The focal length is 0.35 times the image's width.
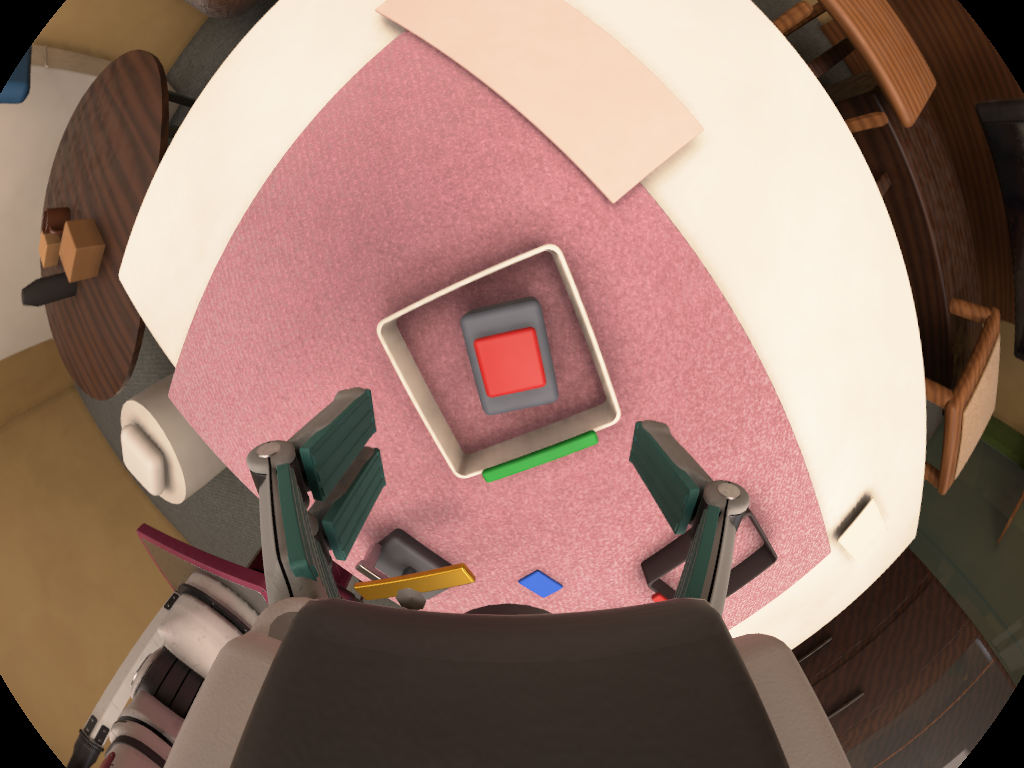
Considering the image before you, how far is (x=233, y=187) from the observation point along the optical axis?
25.2 centimetres

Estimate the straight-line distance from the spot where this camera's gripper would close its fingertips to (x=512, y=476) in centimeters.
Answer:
21.7

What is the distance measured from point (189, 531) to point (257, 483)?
2648 millimetres

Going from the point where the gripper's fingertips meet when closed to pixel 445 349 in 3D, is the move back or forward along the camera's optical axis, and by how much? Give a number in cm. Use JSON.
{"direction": "forward", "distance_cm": 16.5}

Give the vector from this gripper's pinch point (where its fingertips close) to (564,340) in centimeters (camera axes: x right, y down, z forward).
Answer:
(4.6, -6.1, 16.1)

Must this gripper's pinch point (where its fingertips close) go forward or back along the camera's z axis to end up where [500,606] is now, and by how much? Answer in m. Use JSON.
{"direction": "back", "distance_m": 0.107}

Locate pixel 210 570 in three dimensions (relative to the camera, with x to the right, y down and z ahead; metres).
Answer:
(-0.438, 0.271, 0.332)

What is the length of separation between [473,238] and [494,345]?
0.304 feet

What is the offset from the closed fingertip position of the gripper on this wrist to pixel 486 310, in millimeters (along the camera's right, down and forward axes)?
(-16, -77, 118)

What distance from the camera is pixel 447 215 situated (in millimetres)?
258

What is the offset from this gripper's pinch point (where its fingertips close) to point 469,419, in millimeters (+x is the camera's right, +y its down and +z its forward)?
(-36, 7, 187)

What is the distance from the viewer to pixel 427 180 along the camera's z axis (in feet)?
0.812

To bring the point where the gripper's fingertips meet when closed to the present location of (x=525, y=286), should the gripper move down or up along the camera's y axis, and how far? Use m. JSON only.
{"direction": "up", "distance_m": 0.103}

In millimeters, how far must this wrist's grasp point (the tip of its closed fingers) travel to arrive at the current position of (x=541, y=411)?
186

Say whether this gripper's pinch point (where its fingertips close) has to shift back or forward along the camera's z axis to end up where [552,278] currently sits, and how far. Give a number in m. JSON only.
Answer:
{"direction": "forward", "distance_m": 0.144}

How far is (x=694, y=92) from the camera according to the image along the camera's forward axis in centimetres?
22.1

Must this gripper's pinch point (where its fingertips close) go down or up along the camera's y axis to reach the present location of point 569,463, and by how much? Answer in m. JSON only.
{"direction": "down", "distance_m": 0.051}

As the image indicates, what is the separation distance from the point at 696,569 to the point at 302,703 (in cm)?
7.6

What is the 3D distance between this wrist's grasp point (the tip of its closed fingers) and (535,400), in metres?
0.137

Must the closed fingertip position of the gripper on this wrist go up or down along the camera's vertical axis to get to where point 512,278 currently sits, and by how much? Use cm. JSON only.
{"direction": "up", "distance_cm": 10.9}
